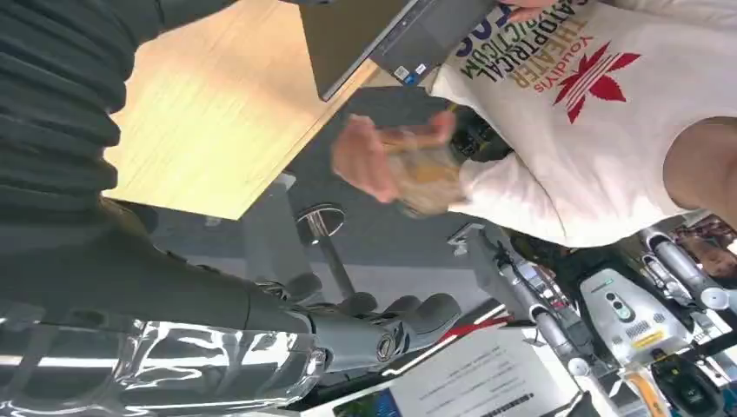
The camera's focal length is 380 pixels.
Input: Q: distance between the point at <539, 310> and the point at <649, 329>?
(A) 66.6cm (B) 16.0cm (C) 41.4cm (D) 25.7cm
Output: C
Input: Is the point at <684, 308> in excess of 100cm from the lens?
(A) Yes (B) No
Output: A
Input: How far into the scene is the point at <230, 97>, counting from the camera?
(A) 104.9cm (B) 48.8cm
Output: B
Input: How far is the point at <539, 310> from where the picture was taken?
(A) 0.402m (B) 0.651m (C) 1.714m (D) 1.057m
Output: C
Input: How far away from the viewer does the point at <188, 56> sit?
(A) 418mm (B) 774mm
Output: A
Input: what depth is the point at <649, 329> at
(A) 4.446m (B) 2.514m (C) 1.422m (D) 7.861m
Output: C
